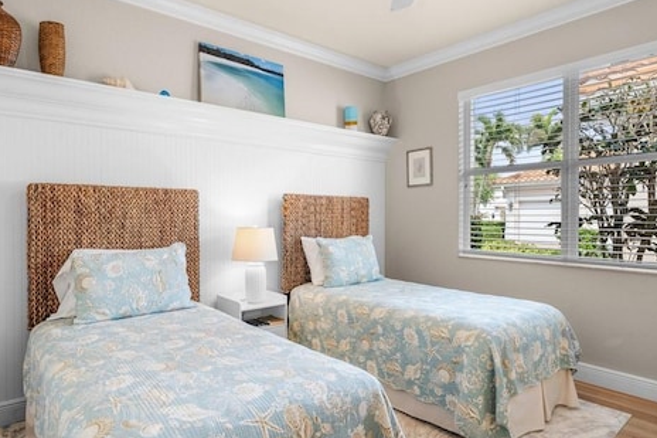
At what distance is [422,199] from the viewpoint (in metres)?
4.32

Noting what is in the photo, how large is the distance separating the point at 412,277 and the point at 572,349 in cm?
178

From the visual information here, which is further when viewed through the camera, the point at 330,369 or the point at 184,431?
the point at 330,369

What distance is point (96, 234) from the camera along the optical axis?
2.82 m

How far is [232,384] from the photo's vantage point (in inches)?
61.7

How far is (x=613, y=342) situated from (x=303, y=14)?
3.20 m

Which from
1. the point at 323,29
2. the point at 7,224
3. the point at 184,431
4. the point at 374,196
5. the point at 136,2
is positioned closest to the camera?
the point at 184,431

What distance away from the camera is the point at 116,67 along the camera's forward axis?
3.01 m

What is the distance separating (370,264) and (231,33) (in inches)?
83.6

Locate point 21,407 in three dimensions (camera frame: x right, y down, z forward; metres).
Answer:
(-1.75, 1.08, 2.63)

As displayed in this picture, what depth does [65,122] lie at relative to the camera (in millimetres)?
2764

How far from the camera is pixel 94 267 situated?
8.08 feet

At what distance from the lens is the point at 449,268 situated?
4072mm

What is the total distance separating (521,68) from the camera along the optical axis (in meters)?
3.56

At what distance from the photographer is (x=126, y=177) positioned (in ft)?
9.86

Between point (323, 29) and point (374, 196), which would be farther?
point (374, 196)

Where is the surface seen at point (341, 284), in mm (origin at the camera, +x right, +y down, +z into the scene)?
(106, 505, 3535)

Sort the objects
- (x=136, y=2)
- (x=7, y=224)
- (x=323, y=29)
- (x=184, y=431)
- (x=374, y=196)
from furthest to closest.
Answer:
1. (x=374, y=196)
2. (x=323, y=29)
3. (x=136, y=2)
4. (x=7, y=224)
5. (x=184, y=431)

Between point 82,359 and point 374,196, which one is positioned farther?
point 374,196

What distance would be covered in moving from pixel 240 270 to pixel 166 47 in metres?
1.70

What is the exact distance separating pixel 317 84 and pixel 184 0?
1.33m

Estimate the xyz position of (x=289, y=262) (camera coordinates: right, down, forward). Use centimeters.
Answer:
(-32, 36, 378)

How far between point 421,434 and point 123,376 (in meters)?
1.63
